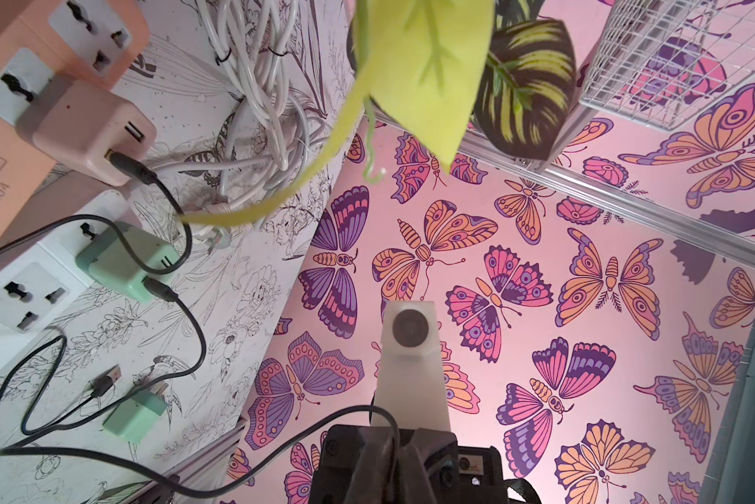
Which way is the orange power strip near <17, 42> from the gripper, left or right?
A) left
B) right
A
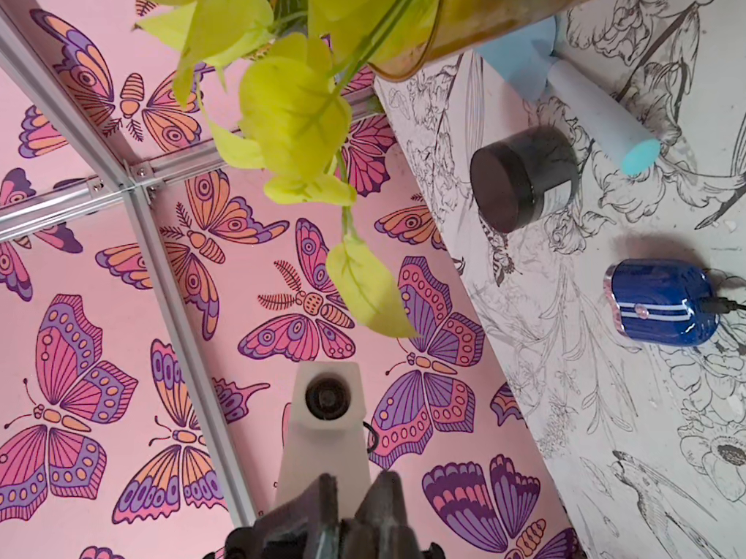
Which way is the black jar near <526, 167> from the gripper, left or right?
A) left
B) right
B
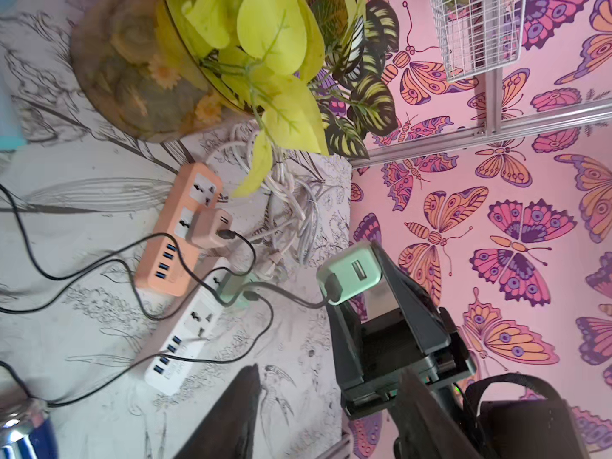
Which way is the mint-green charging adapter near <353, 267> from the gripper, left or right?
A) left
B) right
B
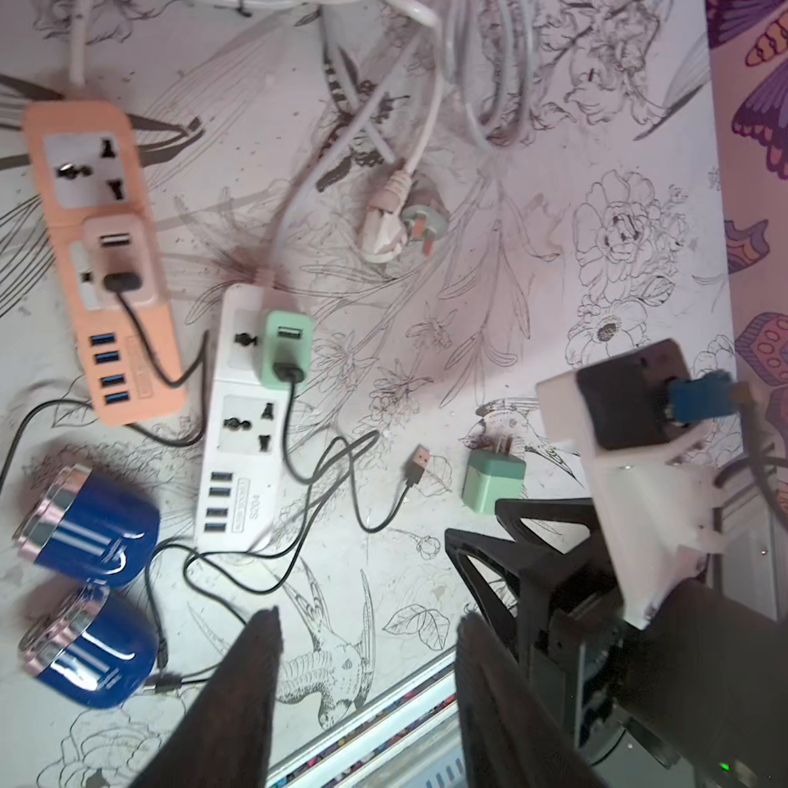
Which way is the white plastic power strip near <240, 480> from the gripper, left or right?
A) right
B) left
B
